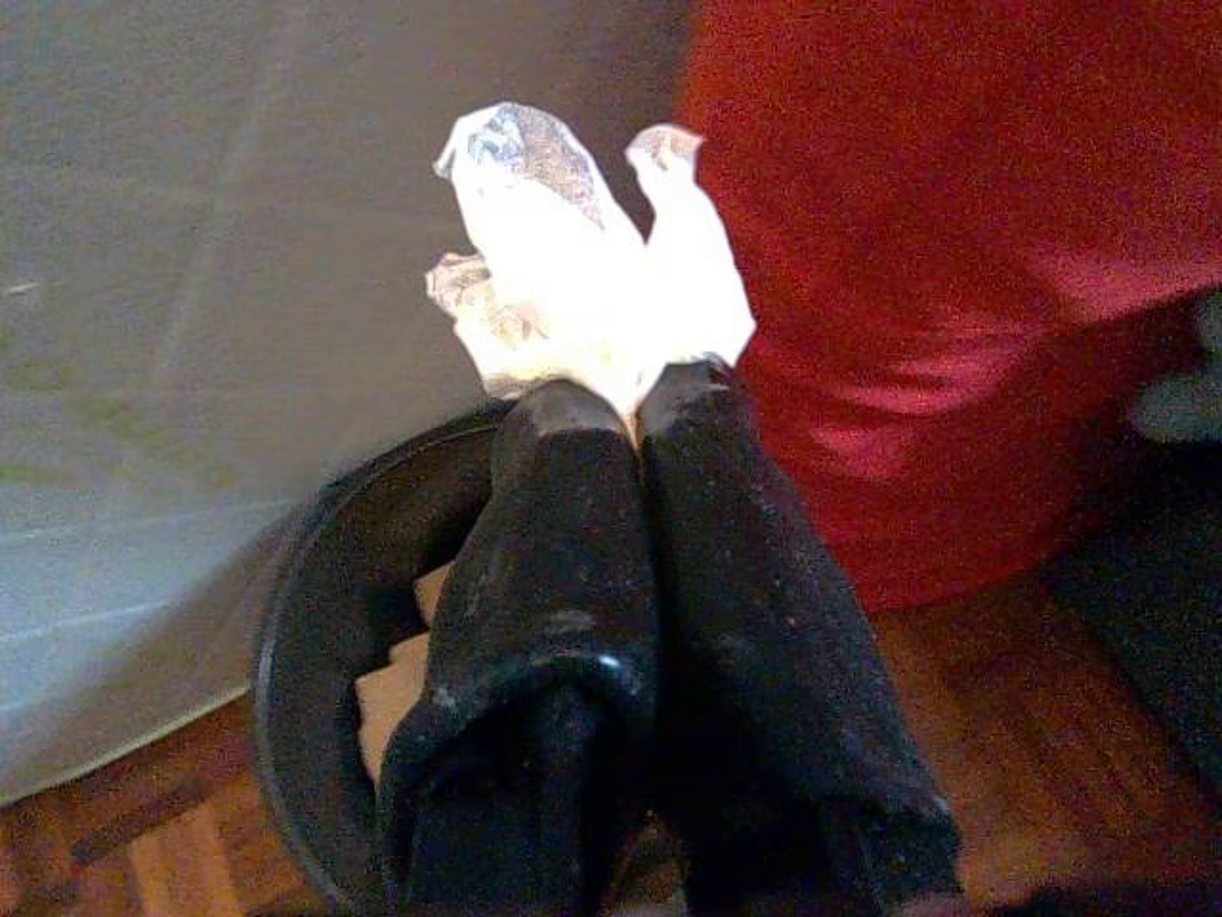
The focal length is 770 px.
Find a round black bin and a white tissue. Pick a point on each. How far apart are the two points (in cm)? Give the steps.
Round black bin: at (388, 524), depth ≈ 50.0 cm
White tissue: at (566, 295), depth ≈ 8.8 cm
Gap across the image ≈ 15.3 cm
Depth gap = 50.0 - 8.8 = 41.2 cm
Total distance = √(gap across the image² + depth gap²) = √(15.3² + 41.2²) = 43.9 cm
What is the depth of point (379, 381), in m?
0.390
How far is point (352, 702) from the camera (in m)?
0.500
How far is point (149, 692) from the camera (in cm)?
60.7
